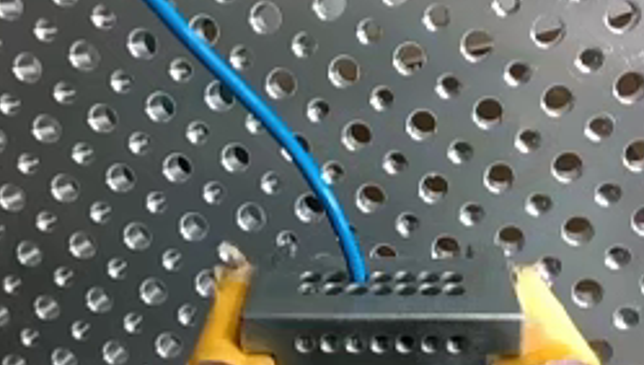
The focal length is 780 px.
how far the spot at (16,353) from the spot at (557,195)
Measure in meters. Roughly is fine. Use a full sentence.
As the crow flies, the spot at (16,353) to the spot at (557,195) is 0.20 m.
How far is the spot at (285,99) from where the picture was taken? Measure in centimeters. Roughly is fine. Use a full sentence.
The spot at (285,99) sits 24 cm from the camera.
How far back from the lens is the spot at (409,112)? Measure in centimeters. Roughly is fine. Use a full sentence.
In camera coordinates, the spot at (409,112) has a depth of 23 cm.
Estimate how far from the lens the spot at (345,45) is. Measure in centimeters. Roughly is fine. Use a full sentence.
The depth of the spot at (345,45) is 23 cm.
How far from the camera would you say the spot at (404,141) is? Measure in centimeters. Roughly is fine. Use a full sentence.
In this image, the depth of the spot at (404,141) is roughly 23 cm.
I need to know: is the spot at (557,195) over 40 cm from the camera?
no
